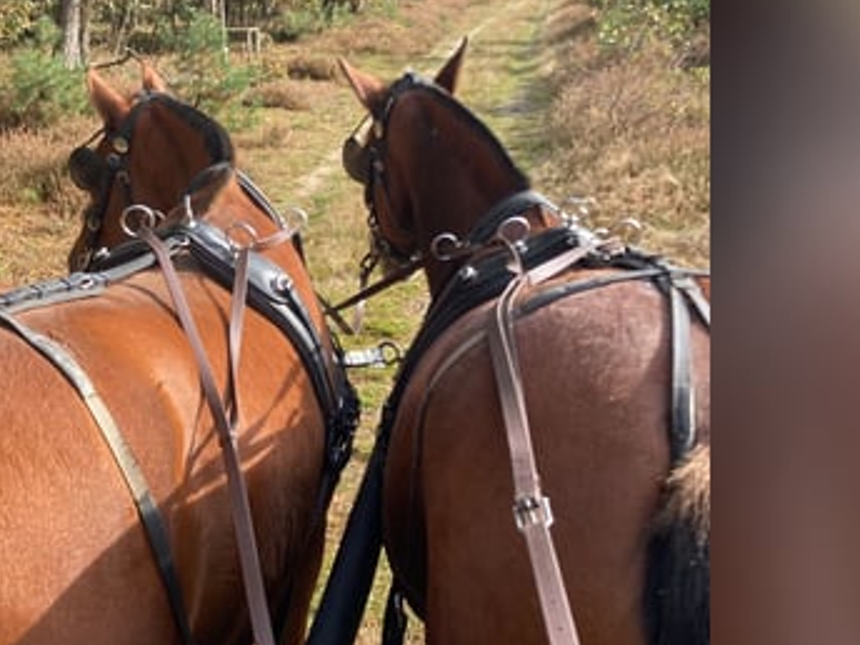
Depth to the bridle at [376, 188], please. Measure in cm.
Maybe 301.0 centimeters.
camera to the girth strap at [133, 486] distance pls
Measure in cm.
The depth is 167.4 centimeters.
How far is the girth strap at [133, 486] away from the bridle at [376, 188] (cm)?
approx 150.7 centimeters
